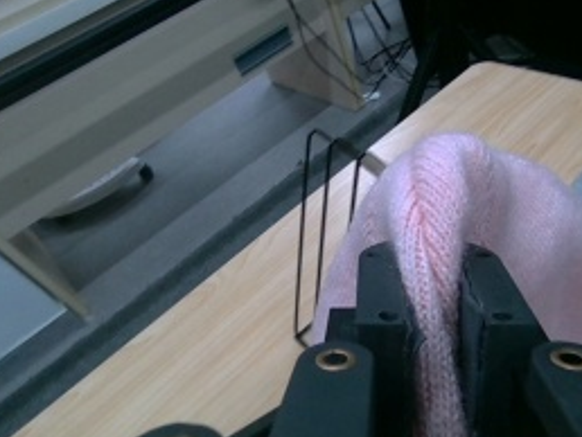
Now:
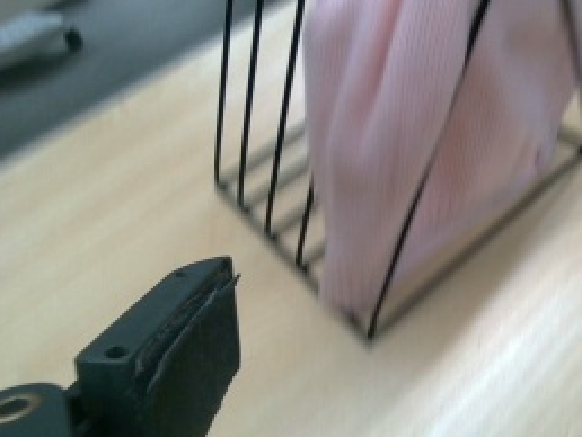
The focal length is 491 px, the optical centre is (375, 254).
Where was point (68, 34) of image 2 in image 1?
[142, 170]
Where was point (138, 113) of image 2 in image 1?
[233, 279]
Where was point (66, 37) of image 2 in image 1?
[140, 172]
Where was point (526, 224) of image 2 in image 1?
hidden
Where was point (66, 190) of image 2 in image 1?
[189, 343]
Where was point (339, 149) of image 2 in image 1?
hidden
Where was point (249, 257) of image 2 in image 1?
hidden
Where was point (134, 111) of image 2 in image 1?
[229, 277]
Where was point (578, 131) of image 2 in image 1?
hidden
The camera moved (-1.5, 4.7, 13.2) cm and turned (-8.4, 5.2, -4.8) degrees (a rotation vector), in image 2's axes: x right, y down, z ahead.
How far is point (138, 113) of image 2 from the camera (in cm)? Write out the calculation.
Match in image 1: (233, 279)
Lens distortion: small
With the camera's turn undone = (233, 279) rotated by (8.4, -5.2, 4.8) degrees = (184, 192)
Shift in y = 192 - 113 = 79 px
Pixels from centre = 192 - 254 = -62 px
Depth = (focal length * move down - pixels from centre * move ahead) / shift = (491 * 4.7 - (-62) * 13.2) / 79 = (2307.7 - (-818.4)) / 79 = 3126.1 / 79 = 39.6 cm
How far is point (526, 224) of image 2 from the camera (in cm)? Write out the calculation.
Match in image 1: hidden, so can't triangulate
Depth by eye ~ 28.6 cm
